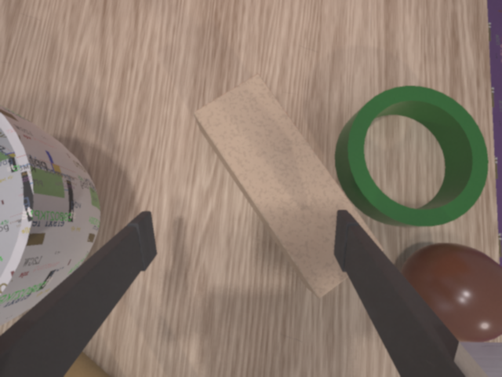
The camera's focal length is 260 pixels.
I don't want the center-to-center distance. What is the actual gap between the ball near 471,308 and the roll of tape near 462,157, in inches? 0.4 inches
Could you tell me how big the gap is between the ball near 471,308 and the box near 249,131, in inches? 0.9 inches
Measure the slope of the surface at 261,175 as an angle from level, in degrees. 0 deg
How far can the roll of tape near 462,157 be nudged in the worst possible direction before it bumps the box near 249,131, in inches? 0.5 inches
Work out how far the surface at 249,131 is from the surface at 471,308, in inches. 6.0 inches
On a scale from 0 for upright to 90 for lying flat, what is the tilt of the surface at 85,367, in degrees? 0 deg
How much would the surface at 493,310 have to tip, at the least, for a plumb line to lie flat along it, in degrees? 81 deg
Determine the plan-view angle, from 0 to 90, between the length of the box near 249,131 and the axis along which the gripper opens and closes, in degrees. 56 deg
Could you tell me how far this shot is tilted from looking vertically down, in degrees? 8 deg
